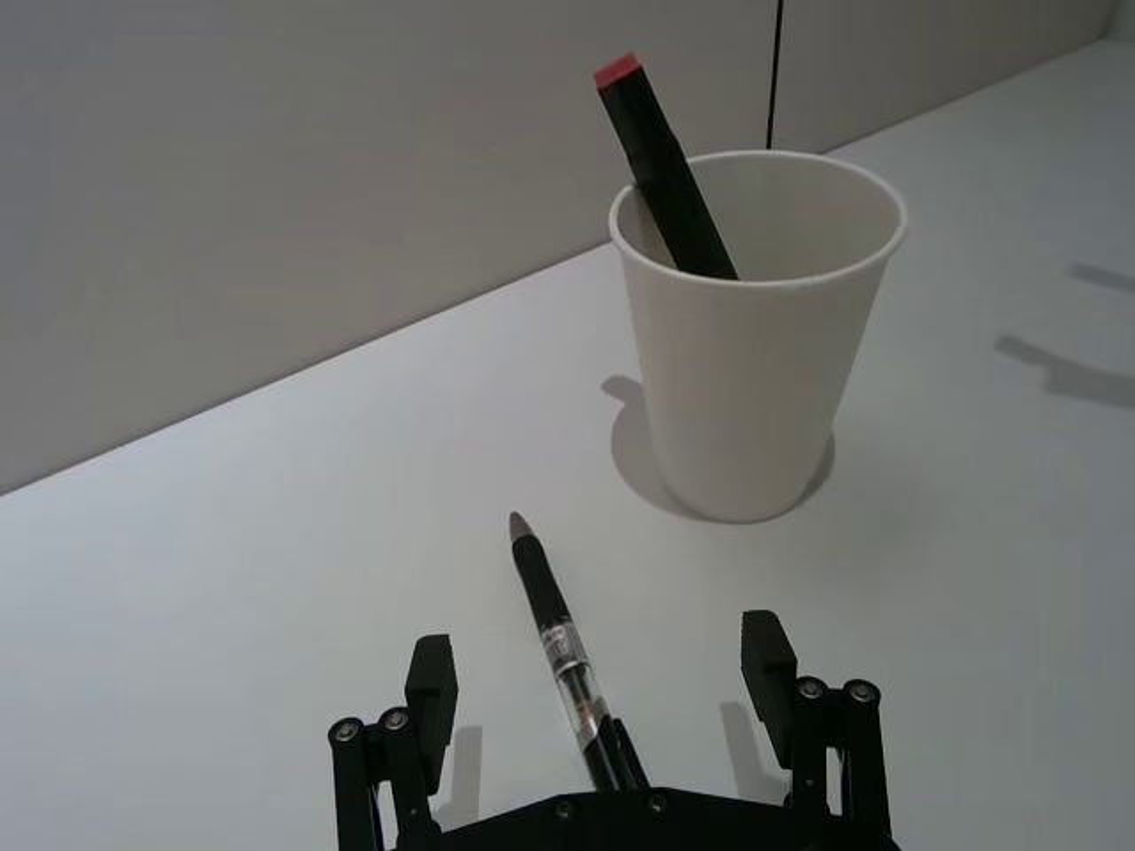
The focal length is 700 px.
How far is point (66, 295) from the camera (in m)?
0.293
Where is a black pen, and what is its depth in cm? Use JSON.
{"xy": [552, 632], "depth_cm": 24.9}
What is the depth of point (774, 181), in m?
0.248
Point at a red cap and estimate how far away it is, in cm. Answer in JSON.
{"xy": [618, 71], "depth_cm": 21.2}
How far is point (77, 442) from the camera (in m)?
0.327
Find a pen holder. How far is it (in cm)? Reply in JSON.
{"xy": [752, 346], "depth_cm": 20.8}
